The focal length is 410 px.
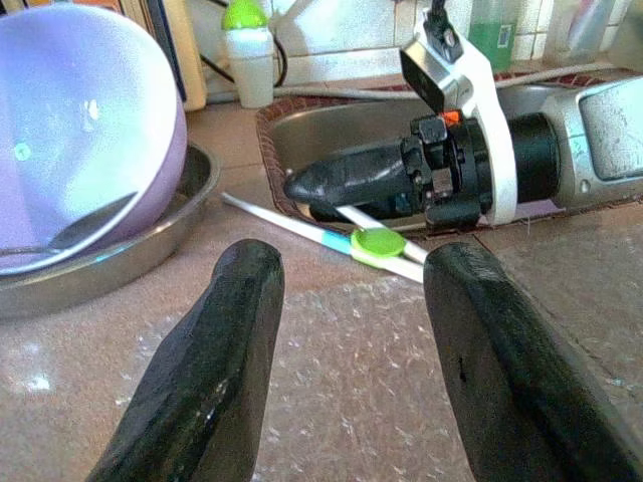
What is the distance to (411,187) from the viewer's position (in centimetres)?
20.4

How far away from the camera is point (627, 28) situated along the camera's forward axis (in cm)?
48.5

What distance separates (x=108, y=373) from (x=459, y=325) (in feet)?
0.446

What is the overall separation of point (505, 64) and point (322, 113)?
0.272 m

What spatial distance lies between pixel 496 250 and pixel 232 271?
0.512ft

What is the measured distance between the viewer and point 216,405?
0.057 m

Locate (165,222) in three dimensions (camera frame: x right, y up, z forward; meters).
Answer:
(-0.076, 0.010, 0.188)

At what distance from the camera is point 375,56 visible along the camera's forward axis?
1.817 ft

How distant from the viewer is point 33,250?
186 mm

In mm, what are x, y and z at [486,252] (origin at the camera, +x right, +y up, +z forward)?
(38, -2, 96)

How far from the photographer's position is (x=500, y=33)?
51.8 cm

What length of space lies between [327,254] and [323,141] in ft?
1.038

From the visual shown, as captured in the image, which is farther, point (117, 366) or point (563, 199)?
point (563, 199)

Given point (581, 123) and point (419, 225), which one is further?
point (419, 225)

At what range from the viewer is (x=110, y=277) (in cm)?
18.4

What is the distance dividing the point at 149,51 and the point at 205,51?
32.8cm

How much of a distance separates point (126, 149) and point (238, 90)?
237mm

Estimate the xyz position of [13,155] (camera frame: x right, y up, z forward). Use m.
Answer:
(-0.176, 0.050, 0.223)

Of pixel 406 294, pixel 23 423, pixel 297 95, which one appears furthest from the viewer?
pixel 297 95

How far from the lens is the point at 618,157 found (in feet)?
0.599

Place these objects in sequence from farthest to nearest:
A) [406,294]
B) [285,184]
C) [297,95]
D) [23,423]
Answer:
1. [297,95]
2. [285,184]
3. [406,294]
4. [23,423]

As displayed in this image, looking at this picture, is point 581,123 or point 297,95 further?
point 297,95

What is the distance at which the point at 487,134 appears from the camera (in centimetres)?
19.4
